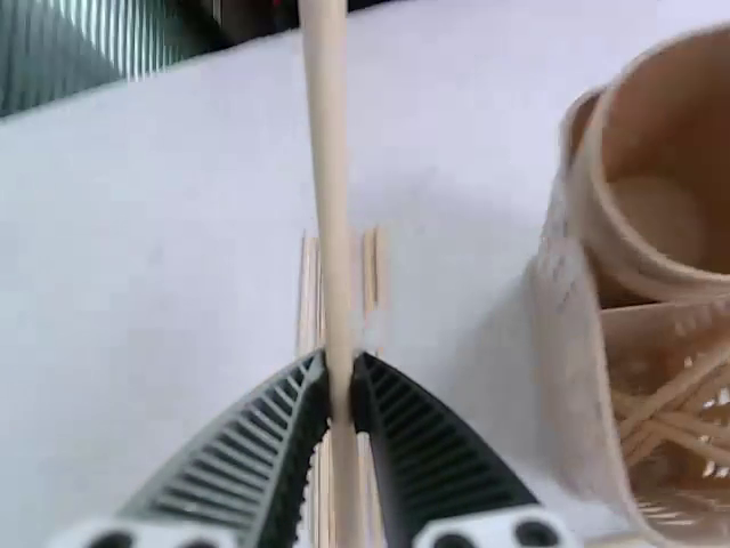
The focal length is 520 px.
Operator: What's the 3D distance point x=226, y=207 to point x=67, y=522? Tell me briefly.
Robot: 23.0 centimeters
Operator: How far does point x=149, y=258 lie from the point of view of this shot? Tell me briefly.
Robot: Roughly 36.7 centimeters from the viewpoint.
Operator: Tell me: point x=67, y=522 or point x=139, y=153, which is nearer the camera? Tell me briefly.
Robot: It looks like point x=67, y=522 is nearer.
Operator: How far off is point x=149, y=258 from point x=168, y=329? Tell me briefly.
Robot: They're about 5.4 centimeters apart.
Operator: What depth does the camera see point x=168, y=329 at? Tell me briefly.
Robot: Roughly 35.3 centimeters.
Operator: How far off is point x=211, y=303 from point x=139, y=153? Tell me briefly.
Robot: They're about 13.3 centimeters apart.
